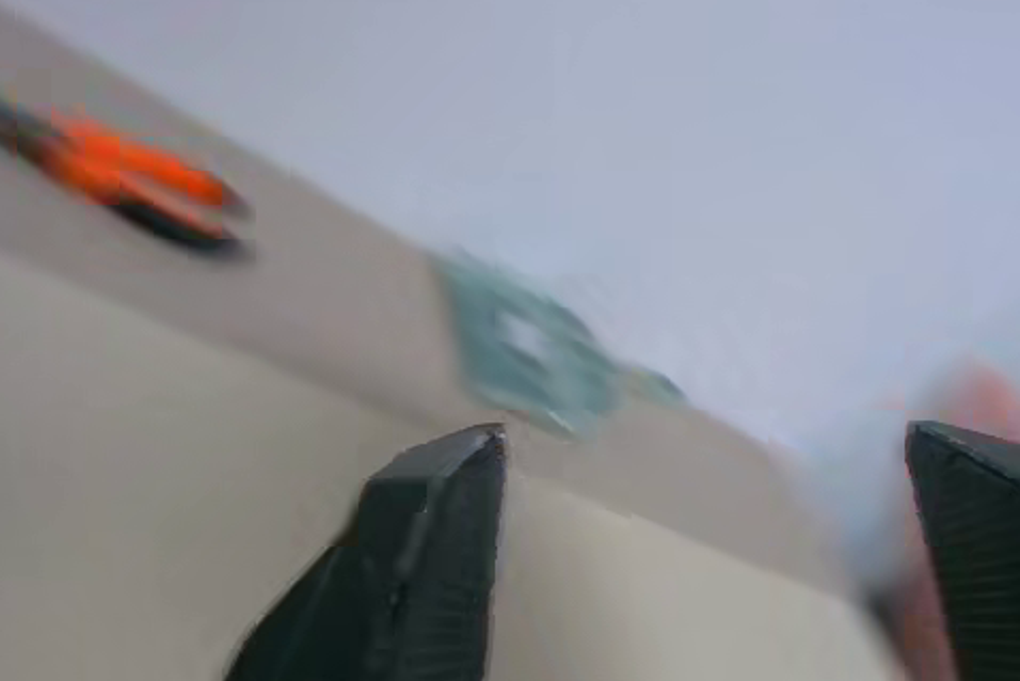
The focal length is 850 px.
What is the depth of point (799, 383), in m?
0.847
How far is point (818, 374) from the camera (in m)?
0.848
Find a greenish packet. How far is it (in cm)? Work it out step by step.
Pixel: (530, 349)
Opposite edges: (449, 307), (613, 406)
Apparent size = sqrt((613 - 449)^2 + (406 - 307)^2) = 192 px
Physical size: about 13.5 cm
Depth = focal length * physical size / apparent size = 850 * 13.5 / 192 = 59.8 cm
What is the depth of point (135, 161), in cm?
41.4
